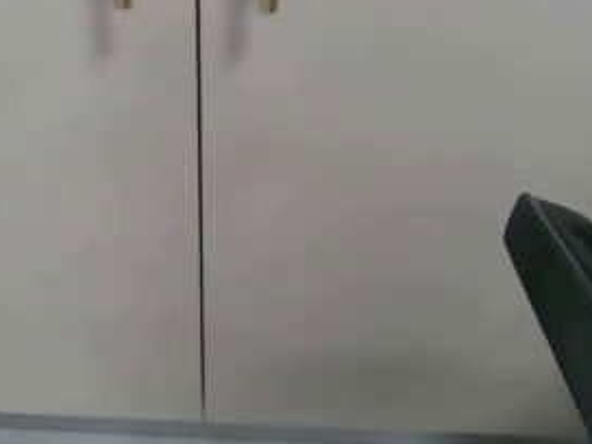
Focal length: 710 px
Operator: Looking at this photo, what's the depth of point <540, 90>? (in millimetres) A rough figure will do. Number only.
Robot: 440
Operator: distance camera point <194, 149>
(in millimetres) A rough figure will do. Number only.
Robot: 454
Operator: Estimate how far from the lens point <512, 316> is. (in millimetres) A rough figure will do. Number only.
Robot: 575
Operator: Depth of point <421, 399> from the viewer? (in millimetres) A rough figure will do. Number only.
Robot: 645
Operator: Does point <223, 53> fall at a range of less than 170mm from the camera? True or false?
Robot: false
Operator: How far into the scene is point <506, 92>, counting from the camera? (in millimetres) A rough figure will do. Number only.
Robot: 440
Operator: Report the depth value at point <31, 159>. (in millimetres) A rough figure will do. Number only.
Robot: 453
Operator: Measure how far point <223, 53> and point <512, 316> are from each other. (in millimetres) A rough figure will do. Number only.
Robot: 315
